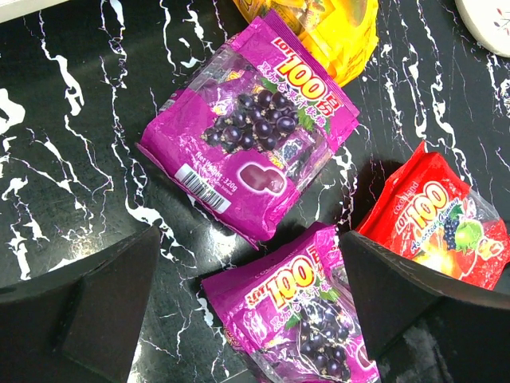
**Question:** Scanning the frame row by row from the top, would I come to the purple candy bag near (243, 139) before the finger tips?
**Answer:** yes

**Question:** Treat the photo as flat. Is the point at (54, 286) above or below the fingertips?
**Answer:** below

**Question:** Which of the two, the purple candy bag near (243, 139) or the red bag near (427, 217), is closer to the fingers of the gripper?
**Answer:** purple candy bag

